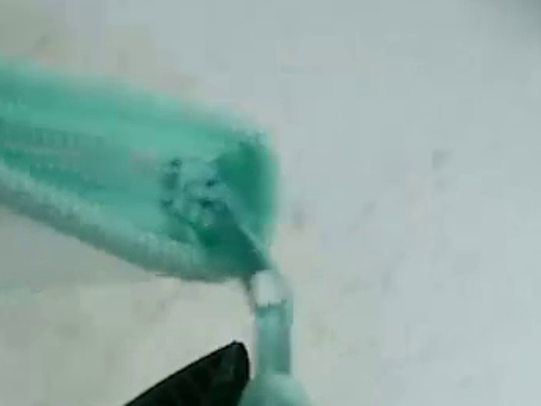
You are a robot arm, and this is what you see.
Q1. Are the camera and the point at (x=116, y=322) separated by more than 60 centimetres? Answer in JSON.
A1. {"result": false}

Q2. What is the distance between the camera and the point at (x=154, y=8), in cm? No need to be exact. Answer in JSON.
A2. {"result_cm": 38}

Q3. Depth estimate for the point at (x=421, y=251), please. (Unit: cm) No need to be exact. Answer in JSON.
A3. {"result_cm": 39}

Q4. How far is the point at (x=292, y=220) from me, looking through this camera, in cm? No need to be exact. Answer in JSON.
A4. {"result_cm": 37}

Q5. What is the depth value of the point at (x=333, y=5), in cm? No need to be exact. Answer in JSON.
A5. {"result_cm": 43}

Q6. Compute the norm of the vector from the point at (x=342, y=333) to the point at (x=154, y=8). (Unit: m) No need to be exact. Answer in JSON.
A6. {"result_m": 0.20}

